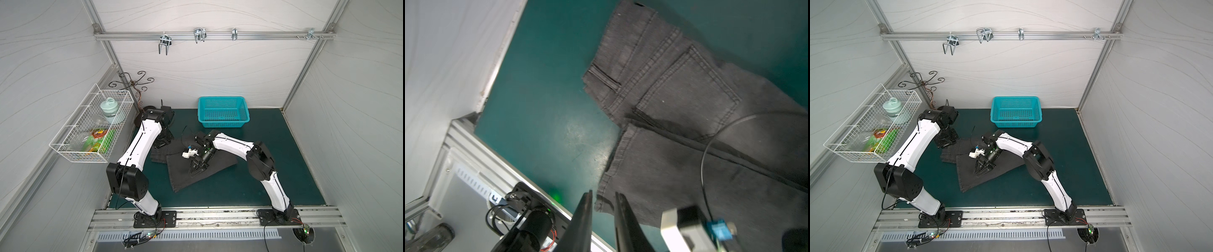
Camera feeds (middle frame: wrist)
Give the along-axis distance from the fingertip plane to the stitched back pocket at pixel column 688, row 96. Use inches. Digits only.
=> 6.8
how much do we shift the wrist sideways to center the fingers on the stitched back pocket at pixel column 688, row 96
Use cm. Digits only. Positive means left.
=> -14.3
